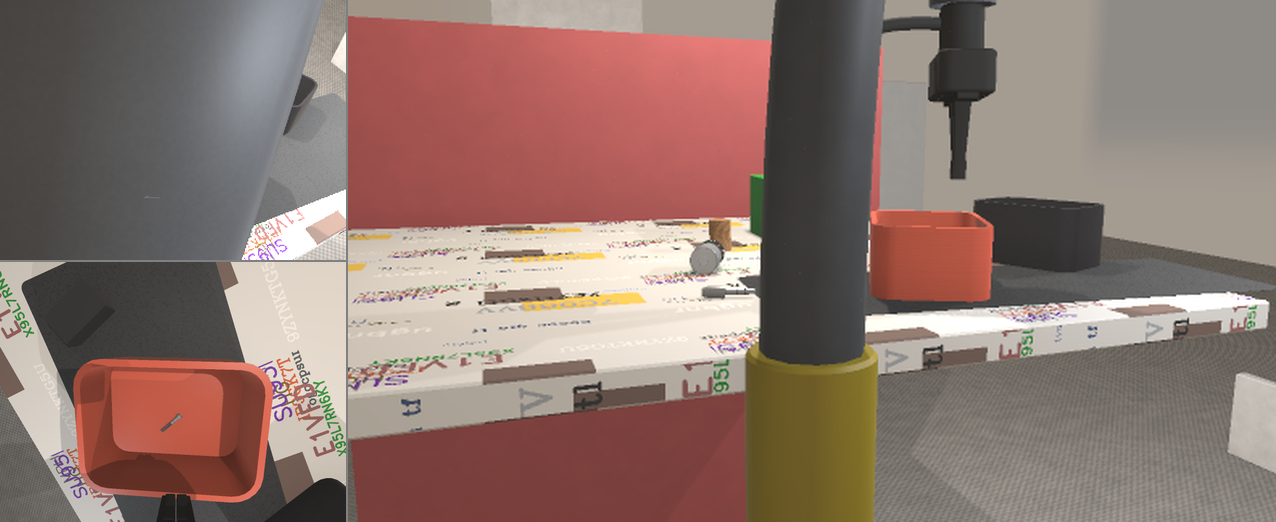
What's the spacing between the jaw tips and the bin seen at (190, 447)?
A. 42.5 cm B. 22.1 cm C. 11.4 cm
Answer: C. 11.4 cm
